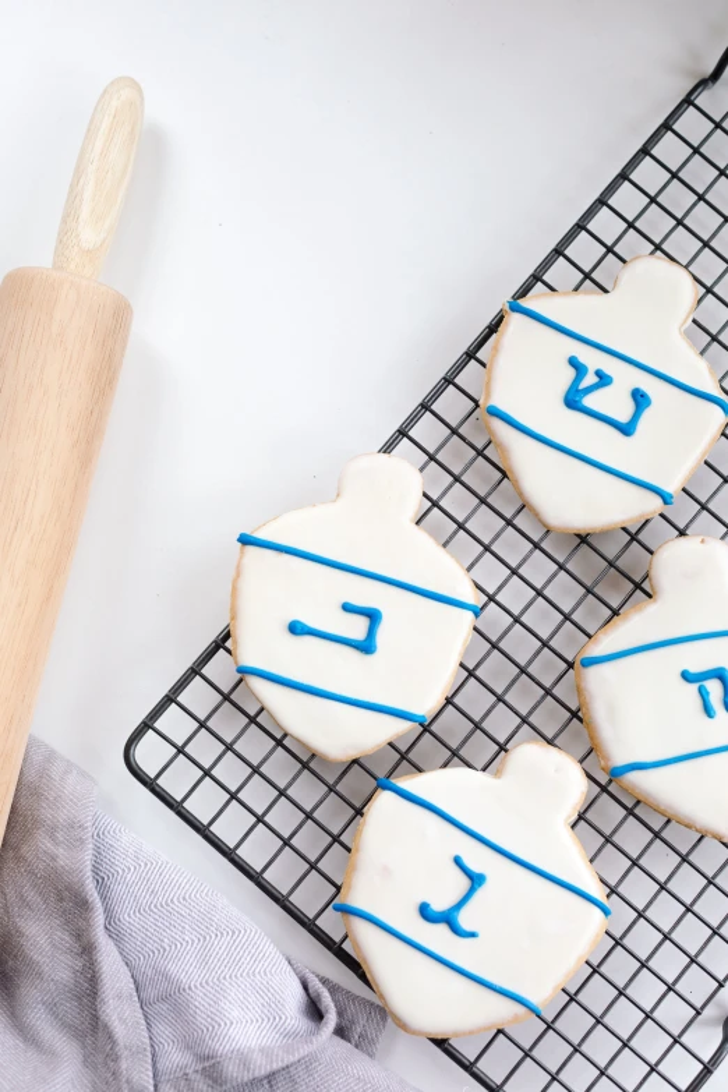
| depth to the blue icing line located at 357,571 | 19.0 in |
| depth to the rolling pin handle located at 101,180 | 19.2 in |
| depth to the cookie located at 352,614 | 19.0 in |
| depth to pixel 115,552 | 20.6 in |
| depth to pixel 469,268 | 21.0 in |
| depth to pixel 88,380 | 18.9 in |
